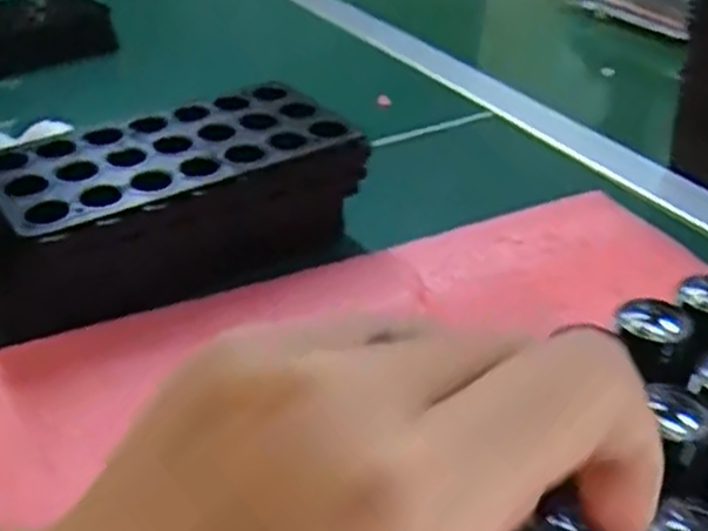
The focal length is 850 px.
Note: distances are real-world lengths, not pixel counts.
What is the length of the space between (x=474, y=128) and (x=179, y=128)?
257 millimetres

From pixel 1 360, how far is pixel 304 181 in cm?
17.9

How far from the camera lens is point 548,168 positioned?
2.249 ft

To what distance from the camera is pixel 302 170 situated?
1.509 feet

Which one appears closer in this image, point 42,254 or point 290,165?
point 42,254

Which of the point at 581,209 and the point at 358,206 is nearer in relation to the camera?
the point at 581,209

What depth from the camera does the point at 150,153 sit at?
0.45 meters

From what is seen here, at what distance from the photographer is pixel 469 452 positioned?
12.8 centimetres

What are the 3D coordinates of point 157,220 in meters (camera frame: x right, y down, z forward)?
(-0.098, -0.023, 0.425)

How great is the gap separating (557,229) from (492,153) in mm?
175

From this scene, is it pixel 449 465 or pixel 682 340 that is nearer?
pixel 449 465

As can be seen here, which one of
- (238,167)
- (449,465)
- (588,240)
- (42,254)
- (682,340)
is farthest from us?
(588,240)

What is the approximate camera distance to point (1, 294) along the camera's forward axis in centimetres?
42.0

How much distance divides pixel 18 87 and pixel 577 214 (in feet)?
1.49

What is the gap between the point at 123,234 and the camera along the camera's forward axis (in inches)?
16.53

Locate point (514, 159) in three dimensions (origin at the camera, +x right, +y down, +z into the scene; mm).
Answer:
(127, -84, 670)

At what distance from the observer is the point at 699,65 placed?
0.53 metres

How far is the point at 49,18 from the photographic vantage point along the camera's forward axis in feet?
2.51

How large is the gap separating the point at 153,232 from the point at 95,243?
1.18 inches

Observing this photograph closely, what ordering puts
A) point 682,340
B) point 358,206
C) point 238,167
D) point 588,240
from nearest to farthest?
point 682,340 → point 238,167 → point 588,240 → point 358,206

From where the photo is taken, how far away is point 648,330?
0.846 ft

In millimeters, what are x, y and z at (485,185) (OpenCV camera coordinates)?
(104, -64, 671)

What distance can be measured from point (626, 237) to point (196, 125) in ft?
0.85
